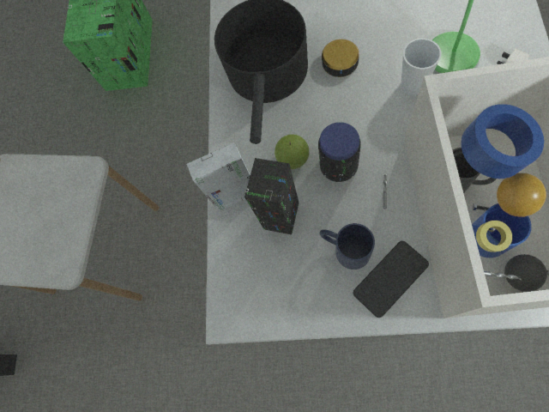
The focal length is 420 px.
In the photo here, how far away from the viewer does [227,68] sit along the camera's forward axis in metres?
0.906

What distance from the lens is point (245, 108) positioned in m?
0.985

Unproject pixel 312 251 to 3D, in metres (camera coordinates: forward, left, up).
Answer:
(0.855, -0.077, -0.091)

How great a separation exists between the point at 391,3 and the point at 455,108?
0.400 m

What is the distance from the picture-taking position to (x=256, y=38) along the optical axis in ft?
3.417

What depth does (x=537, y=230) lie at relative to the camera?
0.805 m

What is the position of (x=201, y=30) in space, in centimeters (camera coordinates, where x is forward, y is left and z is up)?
(211.3, 36.6, 87.6)

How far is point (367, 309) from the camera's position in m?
0.804

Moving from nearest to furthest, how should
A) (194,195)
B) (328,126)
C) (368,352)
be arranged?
(328,126)
(368,352)
(194,195)

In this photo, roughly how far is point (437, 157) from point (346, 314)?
33.7cm

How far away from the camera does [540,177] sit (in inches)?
32.95

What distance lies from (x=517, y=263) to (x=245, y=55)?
745 millimetres

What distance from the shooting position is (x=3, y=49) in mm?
2250

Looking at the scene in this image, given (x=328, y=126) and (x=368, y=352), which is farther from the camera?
(x=368, y=352)

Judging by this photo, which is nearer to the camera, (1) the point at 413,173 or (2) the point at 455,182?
(2) the point at 455,182

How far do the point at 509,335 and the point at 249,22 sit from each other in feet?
4.432

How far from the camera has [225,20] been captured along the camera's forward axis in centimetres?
94.2
